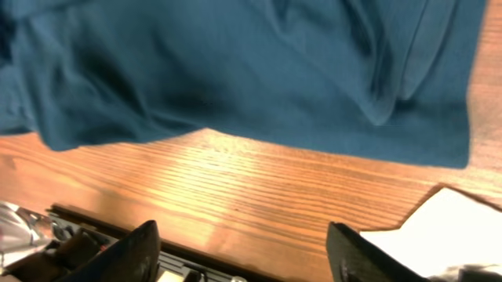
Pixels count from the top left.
How far forward must the end effector still travel before its fingertips draw level with the shirt at (x=234, y=70), in centimetres? Roughly is fine. Spell it out.

Nineteen centimetres

Should the TCP slide left or right to align with the shirt at (x=234, y=70)?

Left

Please tell me how far I should go up or down in the gripper's own frame to center on the shirt at (x=234, y=70). (in centimetres) Roughly is fine. Spell it out.

Three centimetres up

